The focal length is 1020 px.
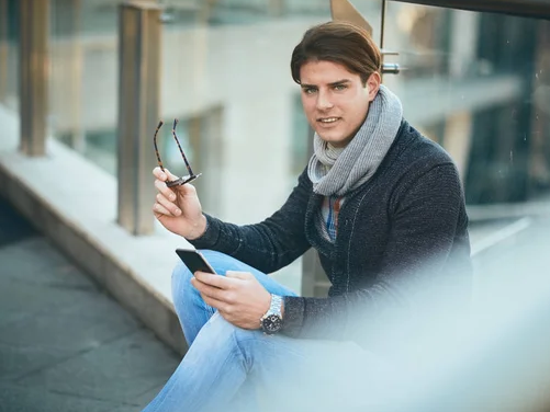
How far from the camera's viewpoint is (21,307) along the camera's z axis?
364 centimetres

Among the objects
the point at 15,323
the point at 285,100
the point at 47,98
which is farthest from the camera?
the point at 285,100

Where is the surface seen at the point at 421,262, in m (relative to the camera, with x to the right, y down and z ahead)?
(0.29, 0.11, 2.05)

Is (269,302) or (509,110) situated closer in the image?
(269,302)

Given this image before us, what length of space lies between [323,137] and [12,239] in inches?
105

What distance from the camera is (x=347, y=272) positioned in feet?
7.47

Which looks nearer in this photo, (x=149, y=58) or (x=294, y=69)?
(x=294, y=69)

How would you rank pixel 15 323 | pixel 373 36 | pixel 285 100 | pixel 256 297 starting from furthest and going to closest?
pixel 285 100 → pixel 15 323 → pixel 373 36 → pixel 256 297

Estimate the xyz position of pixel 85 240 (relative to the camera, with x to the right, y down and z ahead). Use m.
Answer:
(-0.75, 0.14, 4.06)

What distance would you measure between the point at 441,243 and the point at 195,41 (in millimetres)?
4407

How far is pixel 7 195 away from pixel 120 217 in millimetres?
1414

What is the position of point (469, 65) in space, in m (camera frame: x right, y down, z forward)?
(2.51, -1.82, 13.26)

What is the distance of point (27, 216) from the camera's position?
487 centimetres

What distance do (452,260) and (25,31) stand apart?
3.79 meters

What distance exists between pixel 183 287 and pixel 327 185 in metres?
0.43

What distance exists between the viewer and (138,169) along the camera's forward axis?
13.0 feet

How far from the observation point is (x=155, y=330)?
3.37 meters

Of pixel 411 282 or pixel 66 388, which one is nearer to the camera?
pixel 411 282

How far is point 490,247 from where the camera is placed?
119 inches

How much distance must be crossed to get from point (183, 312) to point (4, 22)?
13.9 feet

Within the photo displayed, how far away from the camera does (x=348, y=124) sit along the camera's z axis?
2.22 metres

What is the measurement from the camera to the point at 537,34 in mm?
5271

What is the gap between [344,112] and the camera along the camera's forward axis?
2.20 meters
